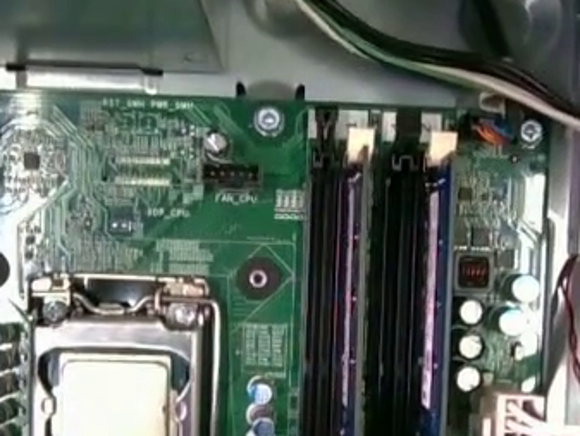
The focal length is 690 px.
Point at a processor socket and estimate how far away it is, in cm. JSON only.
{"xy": [121, 411], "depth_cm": 18.5}
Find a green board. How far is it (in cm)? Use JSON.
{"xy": [131, 185], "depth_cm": 18.9}
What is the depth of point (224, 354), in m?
0.190
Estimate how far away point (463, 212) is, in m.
0.191
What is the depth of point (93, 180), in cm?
18.9
